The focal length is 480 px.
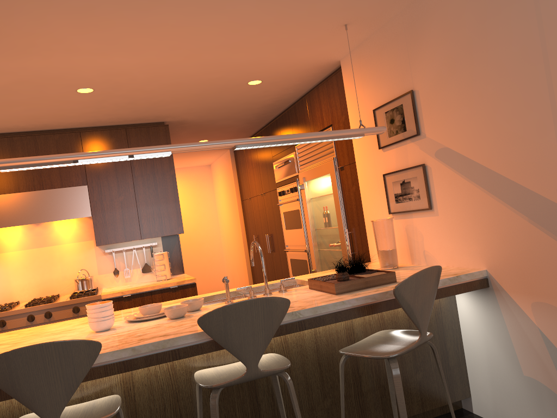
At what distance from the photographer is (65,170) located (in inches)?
189

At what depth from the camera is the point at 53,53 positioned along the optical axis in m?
2.99

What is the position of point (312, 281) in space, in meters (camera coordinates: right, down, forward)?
(0.21, 0.44, 2.92)

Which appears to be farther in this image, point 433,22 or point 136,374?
point 433,22

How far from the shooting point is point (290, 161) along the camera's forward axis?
5.37 m

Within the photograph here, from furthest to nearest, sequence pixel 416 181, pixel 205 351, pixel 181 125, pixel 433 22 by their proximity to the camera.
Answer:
pixel 181 125 → pixel 416 181 → pixel 433 22 → pixel 205 351

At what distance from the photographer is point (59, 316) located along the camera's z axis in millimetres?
4376

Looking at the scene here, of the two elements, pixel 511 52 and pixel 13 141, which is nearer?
pixel 511 52

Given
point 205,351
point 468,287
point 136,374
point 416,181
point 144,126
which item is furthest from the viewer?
point 144,126

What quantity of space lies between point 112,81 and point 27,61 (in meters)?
0.69

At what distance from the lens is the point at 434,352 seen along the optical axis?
2416 millimetres

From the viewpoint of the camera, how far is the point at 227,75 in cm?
393

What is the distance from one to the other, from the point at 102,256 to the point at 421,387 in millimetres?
3594

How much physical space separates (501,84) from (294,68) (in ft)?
6.34

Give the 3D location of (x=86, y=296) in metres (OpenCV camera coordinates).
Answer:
(-1.81, 0.82, 4.54)

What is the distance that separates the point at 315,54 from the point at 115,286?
321 cm

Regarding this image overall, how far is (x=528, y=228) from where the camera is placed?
95.0 inches

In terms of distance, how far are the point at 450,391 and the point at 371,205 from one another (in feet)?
4.82

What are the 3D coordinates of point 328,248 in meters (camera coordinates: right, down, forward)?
(0.50, 0.39, 4.78)

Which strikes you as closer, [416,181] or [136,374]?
[136,374]

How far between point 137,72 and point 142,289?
2.09 meters

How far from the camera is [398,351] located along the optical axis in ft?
7.41

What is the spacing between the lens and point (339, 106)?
13.7 feet
